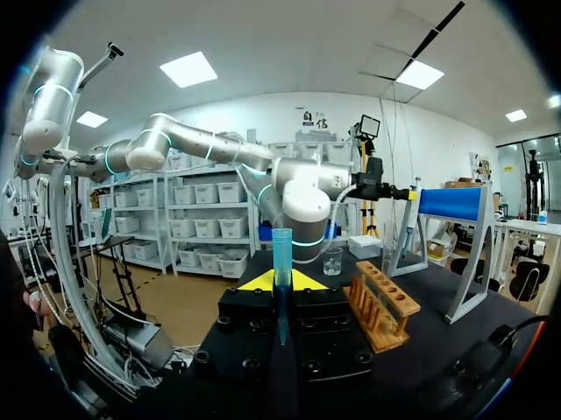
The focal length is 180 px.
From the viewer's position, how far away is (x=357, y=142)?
1905 mm

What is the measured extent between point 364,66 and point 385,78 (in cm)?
42.0

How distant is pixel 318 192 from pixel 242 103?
2748mm

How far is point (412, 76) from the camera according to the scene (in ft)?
5.300

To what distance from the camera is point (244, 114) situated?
8.287ft

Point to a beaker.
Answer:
[331, 259]

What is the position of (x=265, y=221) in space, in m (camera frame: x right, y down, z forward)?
(-0.251, 0.233, 2.429)

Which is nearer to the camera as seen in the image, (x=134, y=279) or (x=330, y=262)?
(x=330, y=262)

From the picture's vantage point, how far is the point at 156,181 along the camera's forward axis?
2025mm

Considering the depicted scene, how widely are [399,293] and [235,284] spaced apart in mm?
2015

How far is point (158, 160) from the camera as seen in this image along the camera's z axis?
1.502ft

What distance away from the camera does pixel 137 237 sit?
2082 mm

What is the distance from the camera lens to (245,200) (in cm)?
216.2

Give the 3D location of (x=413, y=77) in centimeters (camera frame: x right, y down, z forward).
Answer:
(179.7, -176.7, 163.0)

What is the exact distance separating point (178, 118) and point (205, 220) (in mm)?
1968

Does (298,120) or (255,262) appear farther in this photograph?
(298,120)

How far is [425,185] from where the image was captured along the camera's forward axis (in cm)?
246.9

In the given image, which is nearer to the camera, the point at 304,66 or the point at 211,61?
the point at 211,61
